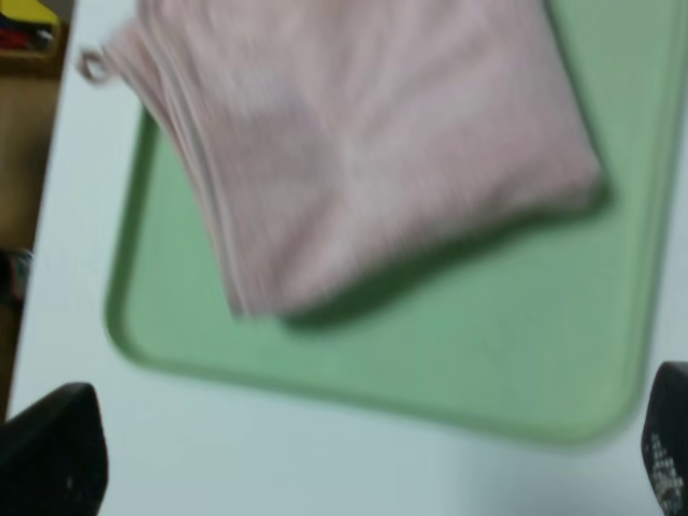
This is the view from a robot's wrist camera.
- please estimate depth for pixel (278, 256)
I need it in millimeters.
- 322 millimeters
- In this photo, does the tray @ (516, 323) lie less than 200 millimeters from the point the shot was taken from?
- No
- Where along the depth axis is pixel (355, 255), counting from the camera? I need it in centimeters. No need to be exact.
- 32 centimeters
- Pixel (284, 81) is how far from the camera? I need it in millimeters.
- 335 millimeters
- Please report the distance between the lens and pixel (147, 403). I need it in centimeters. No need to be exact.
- 35 centimeters
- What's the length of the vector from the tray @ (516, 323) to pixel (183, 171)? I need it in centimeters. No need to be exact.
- 20 centimeters
